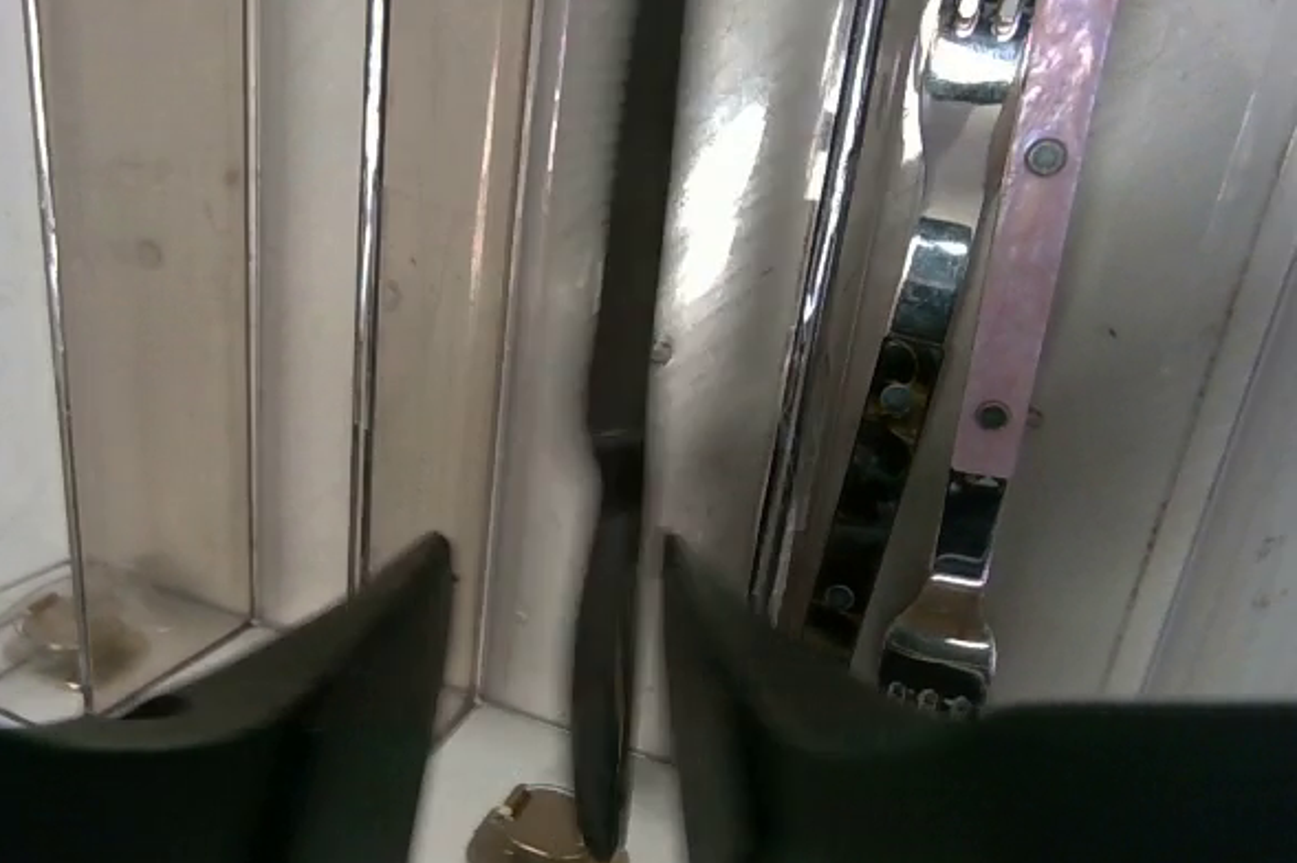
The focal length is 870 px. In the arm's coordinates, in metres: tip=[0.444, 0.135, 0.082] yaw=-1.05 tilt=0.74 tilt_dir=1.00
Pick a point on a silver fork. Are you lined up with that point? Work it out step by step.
Silver fork: at (972, 49)
Spot straight below the gripper: (673, 469)
Error right in the image ≈ 0.058 m
Error up in the image ≈ 0.087 m
Image right, in the arm's axes = (cos(yaw), sin(yaw)) = (cos(-1.05), sin(-1.05)) = (0.498, -0.867)
Image up, in the arm's axes = (-sin(yaw), cos(yaw)) = (0.867, 0.498)
Move = error right · image right + error up · image up = 0.058 · (0.498, -0.867) + 0.087 · (0.867, 0.498) = (0.104, -0.007) m
New position = tip + move = (0.444, 0.135) + (0.104, -0.007) = (0.548, 0.128) m
Distance to move = √(0.104² + (-0.007)²) = 0.104 m
Lined up (within 0.02 m)? 0.104 ≥ 0.02, so no
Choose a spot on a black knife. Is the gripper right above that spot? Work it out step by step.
Black knife: at (619, 368)
Spot straight below the gripper: (673, 469)
Error right in the image ≈ -0.013 m
Error up in the image ≈ 0.024 m
Image right, in the arm's axes = (cos(yaw), sin(yaw)) = (cos(-1.05), sin(-1.05)) = (0.498, -0.867)
Image up, in the arm's axes = (-sin(yaw), cos(yaw)) = (0.867, 0.498)
Move = error right · image right + error up · image up = -0.013 · (0.498, -0.867) + 0.024 · (0.867, 0.498) = (0.014, 0.023) m
New position = tip + move = (0.444, 0.135) + (0.014, 0.023) = (0.458, 0.158) m
Distance to move = √(0.014² + 0.023²) = 0.027 m
Lined up (within 0.02 m)? 0.027 ≥ 0.02, so no
